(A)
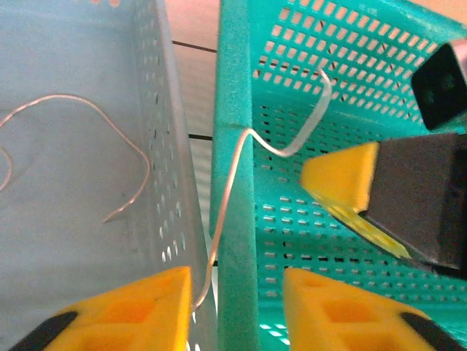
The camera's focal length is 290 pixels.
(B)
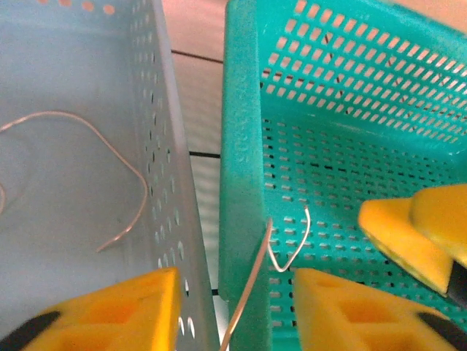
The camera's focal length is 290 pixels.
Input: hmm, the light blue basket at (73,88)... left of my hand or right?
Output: left
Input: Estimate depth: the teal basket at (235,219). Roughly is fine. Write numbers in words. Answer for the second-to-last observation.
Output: eleven centimetres
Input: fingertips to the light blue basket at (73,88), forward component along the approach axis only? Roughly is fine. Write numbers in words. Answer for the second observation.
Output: fourteen centimetres
